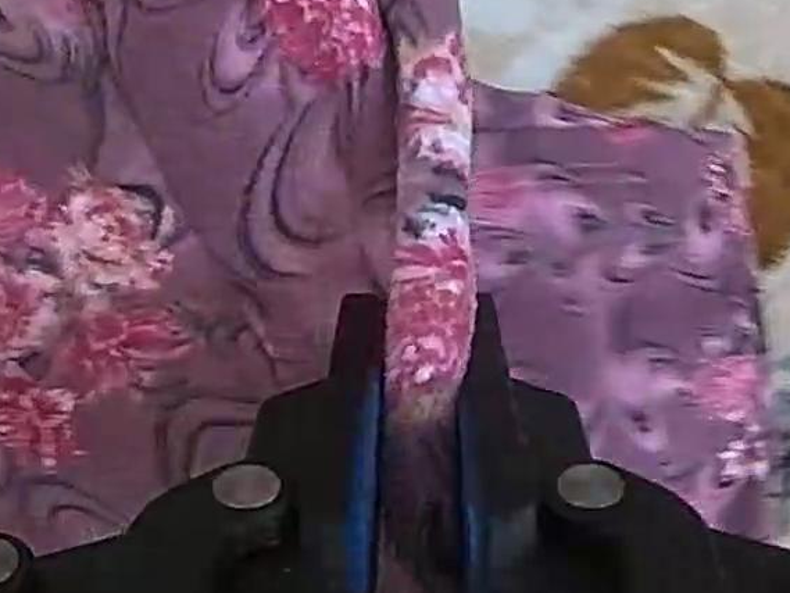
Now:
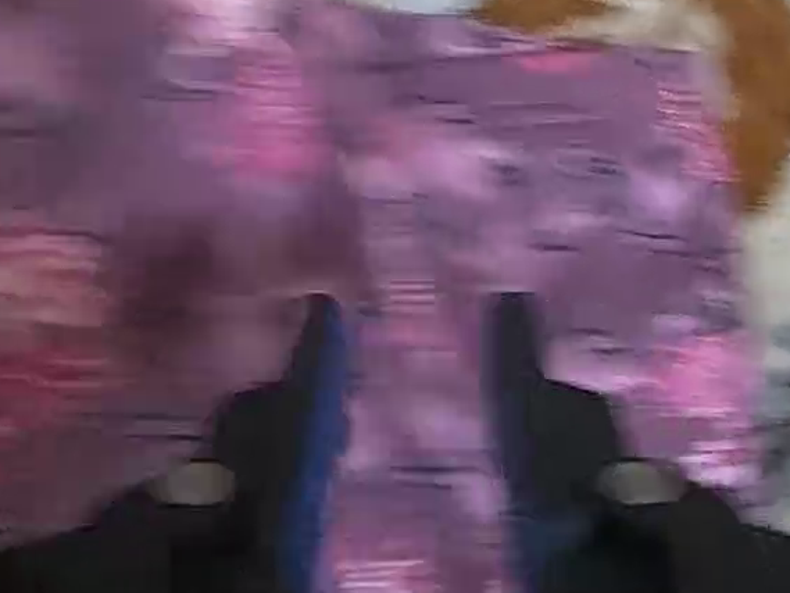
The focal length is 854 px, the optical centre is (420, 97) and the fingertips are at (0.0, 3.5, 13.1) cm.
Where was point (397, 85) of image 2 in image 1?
[508, 146]
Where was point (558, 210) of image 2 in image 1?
[626, 251]
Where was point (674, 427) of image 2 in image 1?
[713, 427]
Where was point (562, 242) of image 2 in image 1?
[630, 276]
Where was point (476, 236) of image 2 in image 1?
[566, 268]
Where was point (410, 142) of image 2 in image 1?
[517, 191]
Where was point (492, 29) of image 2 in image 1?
[574, 107]
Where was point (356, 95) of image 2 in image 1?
[477, 151]
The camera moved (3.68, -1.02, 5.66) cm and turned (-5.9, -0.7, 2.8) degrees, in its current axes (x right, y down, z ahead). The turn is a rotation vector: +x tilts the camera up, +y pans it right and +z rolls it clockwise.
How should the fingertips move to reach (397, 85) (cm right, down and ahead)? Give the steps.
Match in image 1: (508, 146)
Lens distortion: small
Corrected for the turn = (508, 146) rotated by (5.9, 0.7, -2.8) degrees = (519, 53)
Parallax in x = 519 - 397 = 122 px
Pixels from centre = 519 - 420 = 99 px
Depth = (focal length * move right - pixels from centre * move ahead) / parallax = (854 * 3.68 - 99 * 5.66) / 122 = (3142.72 - 560.34) / 122 = 2582.38 / 122 = 21.2 cm
Right of the camera = (x - centre x) * depth / focal length = (397 - 420) * 21.2 / 854 = -0.6 cm
Down from the camera = (y - centre y) * depth / focal length = (85 - 97) * 21.2 / 854 = -0.3 cm
From the fingertips = (right, down, depth) - fingertips = (-0.6, -0.3, 21.2) - (0.0, 3.5, 13.1) = (-0.6, -3.8, 8.1) cm
Between the fingers? no
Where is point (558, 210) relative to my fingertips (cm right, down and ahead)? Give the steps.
Match in image 1: (626, 251)
Lens distortion: too large to triangulate
Depth ~ 21.2 cm
Right of the camera = (x - centre x) * depth / focal length = (558 - 420) * 21.2 / 854 = 3.4 cm
Down from the camera = (y - centre y) * depth / focal length = (210 - 97) * 21.2 / 854 = 2.8 cm
From the fingertips = (right, down, depth) - fingertips = (3.4, 2.8, 21.2) - (0.0, 3.5, 13.1) = (3.4, -0.7, 8.1) cm
Between the fingers? no
